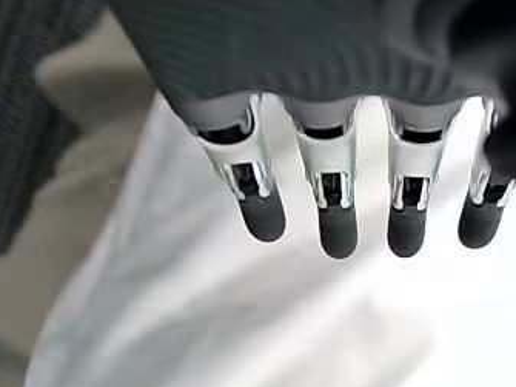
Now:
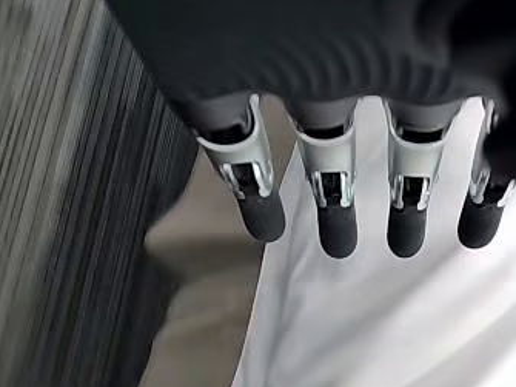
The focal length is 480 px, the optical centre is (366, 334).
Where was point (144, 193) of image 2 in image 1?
[61, 42]
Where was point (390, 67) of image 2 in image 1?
on the gripper
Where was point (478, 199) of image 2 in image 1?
on the gripper
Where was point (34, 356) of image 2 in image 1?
out of view
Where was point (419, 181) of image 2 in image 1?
on the gripper
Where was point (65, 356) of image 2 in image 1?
out of view
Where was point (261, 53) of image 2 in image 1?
on the gripper
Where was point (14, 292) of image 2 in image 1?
out of view
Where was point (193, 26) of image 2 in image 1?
on the gripper
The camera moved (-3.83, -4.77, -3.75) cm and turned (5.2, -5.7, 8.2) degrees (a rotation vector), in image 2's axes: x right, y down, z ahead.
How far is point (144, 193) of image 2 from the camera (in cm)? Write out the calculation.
In image 1: (61, 42)
Lens distortion: small
Corrected for the turn = (61, 42) rotated by (-5.2, 5.7, -8.2) degrees = (104, 151)
Disparity in y = 151 - 193 = -42 px
Pixels from centre = 151 - 334 = -183 px
Depth = (focal length * move down - pixels from centre * move ahead) / disparity = (480 * (-4.77) - (-183) * (-3.75)) / (-42) = (-2289.6 - 686.25) / (-42) = -2975.85 / (-42) = 70.9 cm
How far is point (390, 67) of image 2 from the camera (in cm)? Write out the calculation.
In image 1: it moves with the camera, so can't triangulate
Depth by eye ~ 6.8 cm
